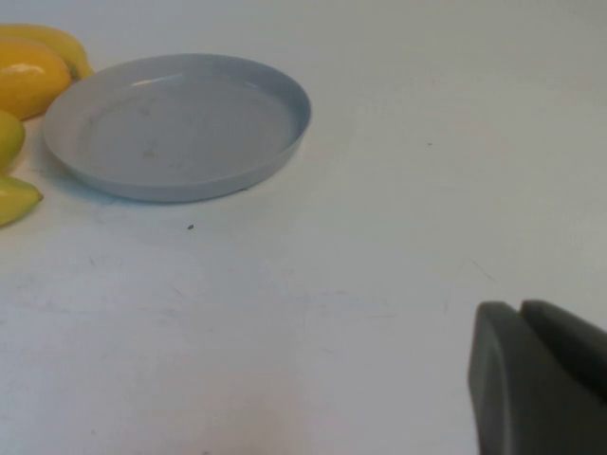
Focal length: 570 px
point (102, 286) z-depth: 32.1 centimetres
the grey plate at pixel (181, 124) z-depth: 44.7 centimetres
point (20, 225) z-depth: 36.0 centimetres
